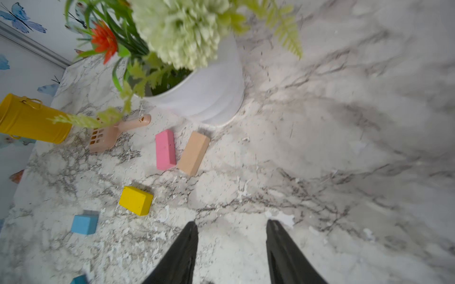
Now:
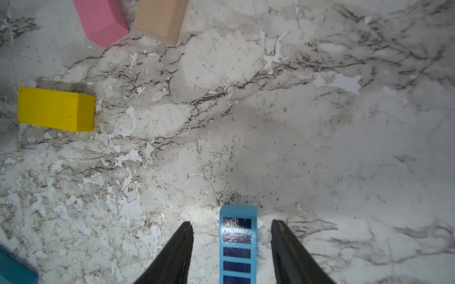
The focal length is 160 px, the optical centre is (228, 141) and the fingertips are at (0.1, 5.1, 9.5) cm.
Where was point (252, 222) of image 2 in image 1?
out of view
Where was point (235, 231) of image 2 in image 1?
out of view
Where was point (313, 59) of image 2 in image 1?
[265, 198]
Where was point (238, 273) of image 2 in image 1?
out of view
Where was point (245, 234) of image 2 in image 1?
out of view
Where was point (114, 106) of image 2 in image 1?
[160, 203]
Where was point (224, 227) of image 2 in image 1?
out of view
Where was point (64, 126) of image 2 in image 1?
[135, 211]
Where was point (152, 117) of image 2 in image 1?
[176, 213]
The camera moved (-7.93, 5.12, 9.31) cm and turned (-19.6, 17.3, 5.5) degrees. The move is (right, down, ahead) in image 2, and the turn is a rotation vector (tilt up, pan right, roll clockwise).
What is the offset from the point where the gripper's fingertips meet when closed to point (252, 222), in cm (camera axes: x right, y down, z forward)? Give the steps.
In image 1: out of view, so can't triangulate
Depth by eye: about 11.3 cm
Right of the camera: about 1.7 cm
Down from the camera: about 5.4 cm
Offset = (right, down, depth) - fingertips = (1.7, 5.4, 11.3) - (0.1, 5.1, 9.5) = (1.6, 0.3, 1.8) cm
Would the fingertips close on that exact spot? maybe
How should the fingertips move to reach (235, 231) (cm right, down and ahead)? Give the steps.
In image 1: out of view, so can't triangulate
Depth by eye: about 11.4 cm
Right of the camera: about 0.5 cm
Down from the camera: about 6.1 cm
Offset = (right, down, depth) - fingertips = (0.5, 6.1, 11.4) - (0.1, 5.1, 9.5) = (0.4, 1.0, 1.9) cm
Would the fingertips close on that exact spot? maybe
